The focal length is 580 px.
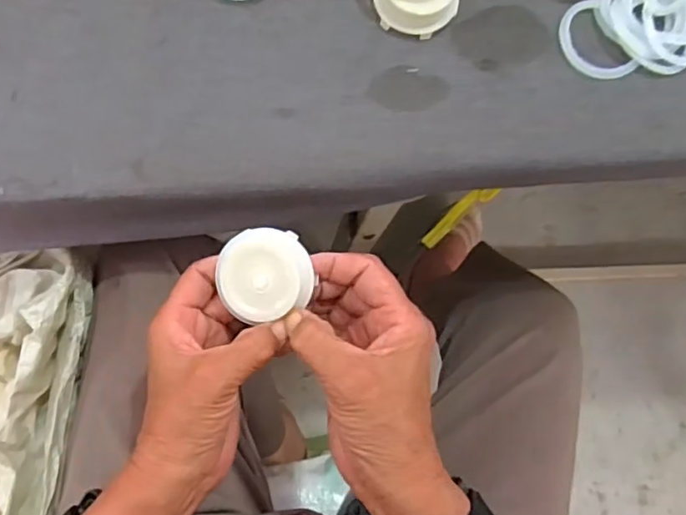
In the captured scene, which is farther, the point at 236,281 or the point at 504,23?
the point at 504,23

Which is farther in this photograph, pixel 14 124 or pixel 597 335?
pixel 597 335

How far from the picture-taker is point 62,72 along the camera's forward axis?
384 millimetres

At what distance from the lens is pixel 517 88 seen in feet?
1.388

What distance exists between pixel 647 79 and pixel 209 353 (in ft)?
1.146

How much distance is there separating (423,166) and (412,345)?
14.3 centimetres

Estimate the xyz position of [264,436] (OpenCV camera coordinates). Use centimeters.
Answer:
(-9.6, 21.2, 67.1)

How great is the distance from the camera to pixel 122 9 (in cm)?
40.0

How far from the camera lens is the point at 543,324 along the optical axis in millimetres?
551

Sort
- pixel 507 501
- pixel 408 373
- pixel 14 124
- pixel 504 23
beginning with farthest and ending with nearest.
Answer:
pixel 507 501 → pixel 504 23 → pixel 14 124 → pixel 408 373

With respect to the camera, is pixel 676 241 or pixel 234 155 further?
pixel 676 241

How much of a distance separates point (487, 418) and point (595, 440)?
0.710 metres

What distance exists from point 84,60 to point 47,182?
9.0 centimetres

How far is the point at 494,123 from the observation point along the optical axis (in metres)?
0.408

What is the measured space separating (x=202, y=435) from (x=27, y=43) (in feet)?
0.982

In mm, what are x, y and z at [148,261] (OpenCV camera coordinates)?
(-167, 4, 473)

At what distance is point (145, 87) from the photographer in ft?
1.276

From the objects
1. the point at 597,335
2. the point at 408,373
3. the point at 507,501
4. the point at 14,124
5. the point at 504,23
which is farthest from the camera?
the point at 597,335

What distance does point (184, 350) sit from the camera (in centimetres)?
32.2

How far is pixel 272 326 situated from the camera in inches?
13.24

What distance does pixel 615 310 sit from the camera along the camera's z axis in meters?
1.187

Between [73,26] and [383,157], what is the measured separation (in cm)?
23.7

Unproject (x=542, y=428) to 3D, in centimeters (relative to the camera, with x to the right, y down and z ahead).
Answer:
(17.1, 15.2, 53.4)
